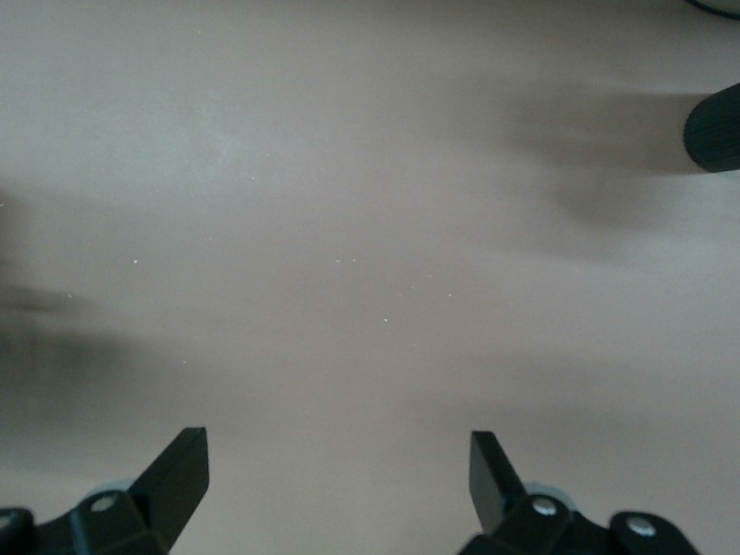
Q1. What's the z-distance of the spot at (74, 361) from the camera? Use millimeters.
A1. 600 mm or so.

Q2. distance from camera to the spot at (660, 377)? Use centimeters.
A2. Somewhere near 58.4 cm.

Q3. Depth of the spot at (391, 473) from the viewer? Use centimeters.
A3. 60.7 cm from the camera.

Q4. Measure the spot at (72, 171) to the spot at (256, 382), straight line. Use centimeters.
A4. roughly 36.3 cm

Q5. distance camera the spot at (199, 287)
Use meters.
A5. That's 0.586 m.

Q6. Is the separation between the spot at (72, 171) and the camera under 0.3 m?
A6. no

